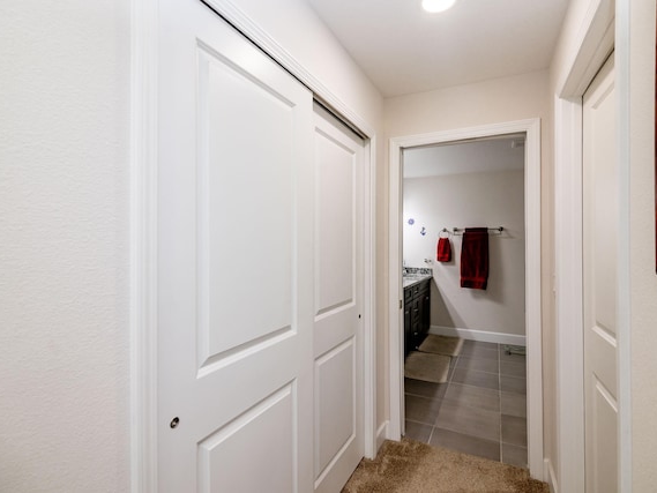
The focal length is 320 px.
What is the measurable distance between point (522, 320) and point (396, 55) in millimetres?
3924

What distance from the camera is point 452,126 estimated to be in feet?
6.79

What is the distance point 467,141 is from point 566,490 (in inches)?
75.8

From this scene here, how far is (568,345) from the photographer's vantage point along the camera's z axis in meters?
1.48

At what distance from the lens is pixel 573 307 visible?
147 centimetres

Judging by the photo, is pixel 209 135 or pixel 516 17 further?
pixel 516 17

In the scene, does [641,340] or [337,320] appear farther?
[337,320]

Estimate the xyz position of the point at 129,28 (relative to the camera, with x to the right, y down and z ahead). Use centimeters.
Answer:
(-44, -48, 73)

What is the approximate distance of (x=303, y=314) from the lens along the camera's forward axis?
1392 mm

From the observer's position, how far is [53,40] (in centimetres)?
61

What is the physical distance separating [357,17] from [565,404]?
2.04 m

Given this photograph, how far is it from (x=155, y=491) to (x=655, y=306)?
118 cm

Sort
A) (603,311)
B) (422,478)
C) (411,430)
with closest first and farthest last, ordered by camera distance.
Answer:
(603,311), (422,478), (411,430)

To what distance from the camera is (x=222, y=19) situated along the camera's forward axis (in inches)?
38.9

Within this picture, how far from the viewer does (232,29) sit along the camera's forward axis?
103 centimetres

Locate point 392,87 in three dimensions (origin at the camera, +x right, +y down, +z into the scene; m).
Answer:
(0.42, -1.05, 2.11)

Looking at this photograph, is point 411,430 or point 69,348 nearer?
point 69,348

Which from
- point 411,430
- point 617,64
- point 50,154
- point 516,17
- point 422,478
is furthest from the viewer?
point 411,430

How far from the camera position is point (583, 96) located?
144 cm

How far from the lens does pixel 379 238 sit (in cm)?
213

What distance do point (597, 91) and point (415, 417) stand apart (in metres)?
2.37

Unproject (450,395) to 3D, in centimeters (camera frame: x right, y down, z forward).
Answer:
(111, 135, 287)

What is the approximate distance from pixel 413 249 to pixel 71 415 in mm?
4734
